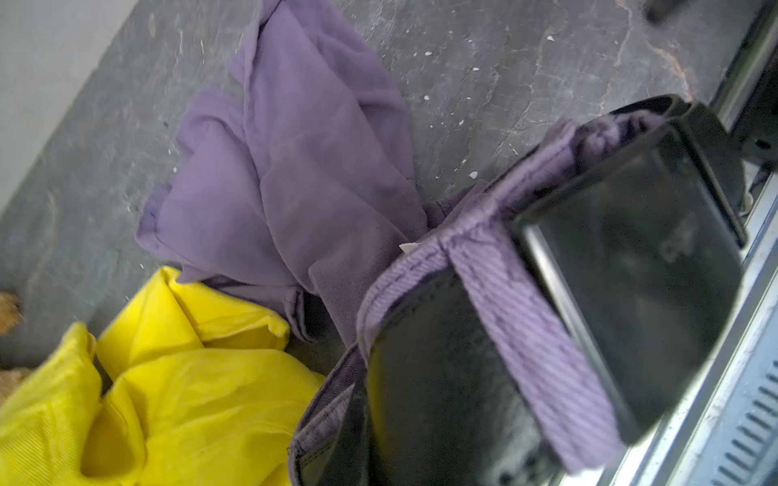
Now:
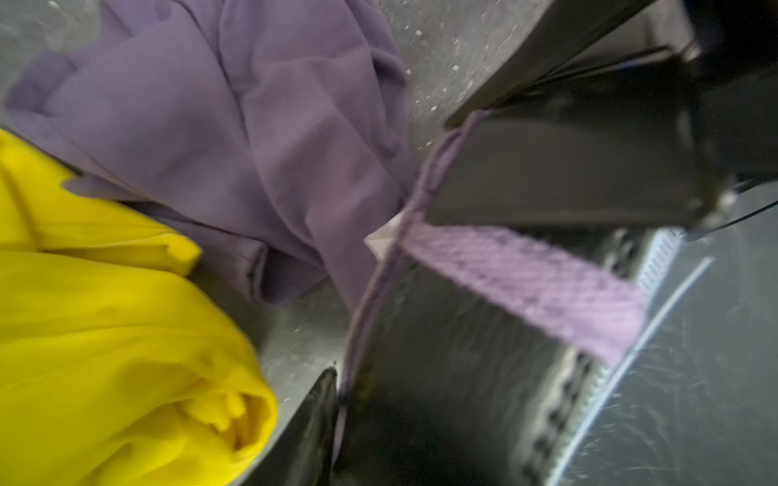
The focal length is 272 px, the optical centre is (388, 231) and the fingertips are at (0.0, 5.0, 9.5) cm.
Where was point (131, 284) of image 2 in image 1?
[250, 364]
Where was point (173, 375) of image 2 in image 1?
[281, 441]
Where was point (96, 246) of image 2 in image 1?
[229, 335]
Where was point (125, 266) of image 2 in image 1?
[245, 350]
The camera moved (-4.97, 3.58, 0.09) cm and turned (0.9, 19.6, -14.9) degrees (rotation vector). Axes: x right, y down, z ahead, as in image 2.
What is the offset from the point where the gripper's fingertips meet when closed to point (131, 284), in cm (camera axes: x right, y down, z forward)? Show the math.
Same point in image 1: (250, 364)
Lens distortion: small
With the camera's turn undone = (250, 364) rotated by (-0.9, -19.6, 14.9) degrees = (54, 346)
Disparity in x = 54 − 131 = -77 px
Pixels from centre = 54 − 388 = -334 px
Depth = (focal length × move right − pixels from centre × move ahead) ÷ disparity = (272 × (-4.97) − (-334) × 0.09) ÷ (-77) = (-1351.84 − (-30.06)) ÷ (-77) = -1321.78 ÷ (-77) = 17.2 cm
Right of the camera ≈ -16.3 cm
Down from the camera ≈ 3.1 cm
Offset = (right, down, depth) − fingertips = (-16.3, 3.1, 17.2) − (0.0, 5.0, 9.5) = (-16.3, -1.9, 7.7) cm
Is that point where the fingertips would close? no
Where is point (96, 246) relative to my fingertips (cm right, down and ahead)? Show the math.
Same point in image 1: (229, 335)
Lens distortion: small
With the camera's turn undone = (229, 335) rotated by (-0.9, -19.6, 14.9) degrees = (29, 303)
Disparity in x = 29 − 96 = -67 px
Pixels from centre = 29 − 388 = -359 px
Depth = (focal length × move right − pixels from centre × move ahead) ÷ disparity = (272 × (-4.97) − (-359) × 0.09) ÷ (-67) = (-1351.84 − (-32.31)) ÷ (-67) = -1319.53 ÷ (-67) = 19.7 cm
Right of the camera = (x − centre x) × depth ÷ focal length = (96 − 388) × 19.7 ÷ 272 = -21.1 cm
Down from the camera = (y − centre y) × depth ÷ focal length = (246 − 231) × 19.7 ÷ 272 = 1.1 cm
Offset = (right, down, depth) − fingertips = (-21.1, 1.1, 19.7) − (0.0, 5.0, 9.5) = (-21.1, -3.9, 10.2) cm
Is that point where the fingertips would close? no
